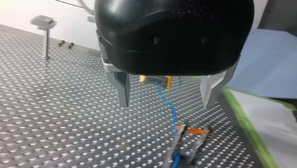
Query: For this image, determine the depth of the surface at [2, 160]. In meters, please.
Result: roughly 0.296 meters
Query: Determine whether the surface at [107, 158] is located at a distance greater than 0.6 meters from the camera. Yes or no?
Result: no
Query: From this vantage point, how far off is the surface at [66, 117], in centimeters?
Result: roughly 40.9 centimeters
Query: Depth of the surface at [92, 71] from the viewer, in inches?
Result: roughly 23.6 inches
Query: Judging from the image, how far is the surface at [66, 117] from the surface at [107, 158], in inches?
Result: roughly 4.8 inches
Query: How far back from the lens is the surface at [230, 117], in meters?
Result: roughly 0.600 meters
